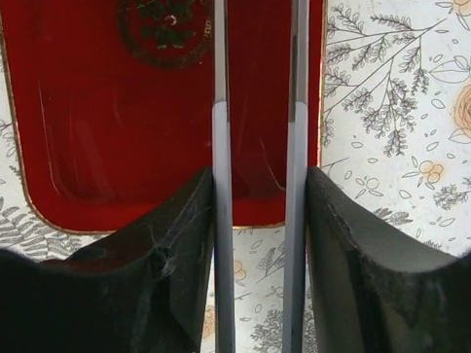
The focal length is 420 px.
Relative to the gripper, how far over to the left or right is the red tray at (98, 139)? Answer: Best guess: 96 mm left.
